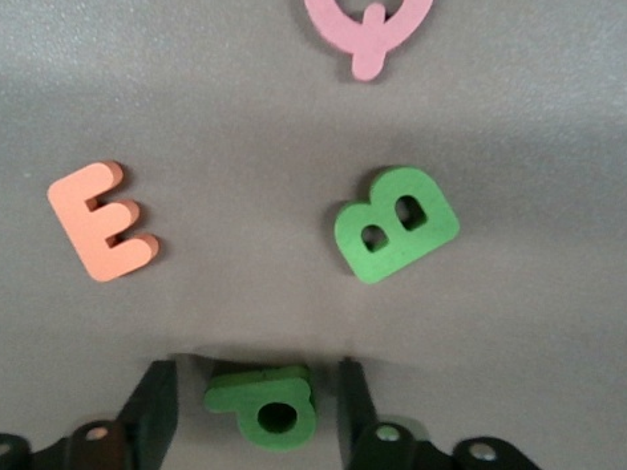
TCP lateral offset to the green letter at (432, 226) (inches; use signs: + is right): +1.9
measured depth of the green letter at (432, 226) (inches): 5.4
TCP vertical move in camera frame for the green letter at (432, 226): up
